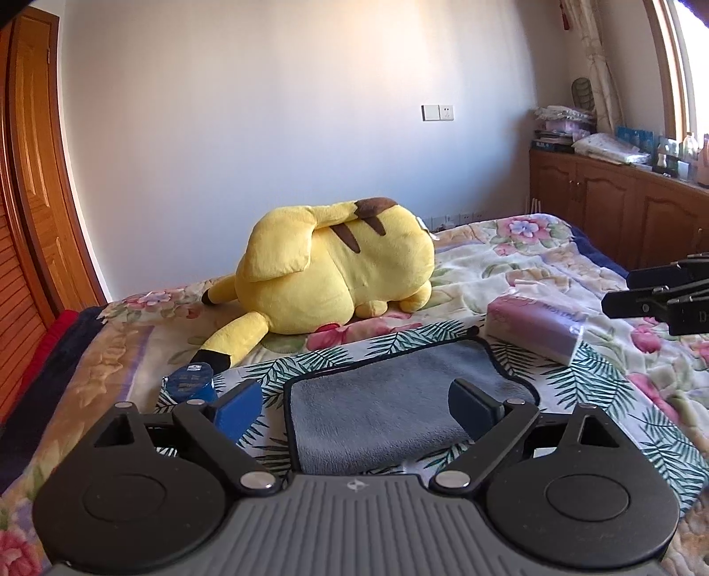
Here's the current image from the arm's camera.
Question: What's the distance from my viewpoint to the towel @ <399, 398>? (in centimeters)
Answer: Maybe 40.5 centimeters.

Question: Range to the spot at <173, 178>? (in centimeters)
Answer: Around 132.2 centimeters.

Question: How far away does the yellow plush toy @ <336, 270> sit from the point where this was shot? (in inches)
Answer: Maybe 23.3 inches.

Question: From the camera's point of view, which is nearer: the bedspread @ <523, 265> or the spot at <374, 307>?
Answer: The spot at <374, 307> is closer to the camera.

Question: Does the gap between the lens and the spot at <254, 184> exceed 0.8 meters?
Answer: yep

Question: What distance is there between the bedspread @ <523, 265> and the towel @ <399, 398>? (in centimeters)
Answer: 55.3 centimeters

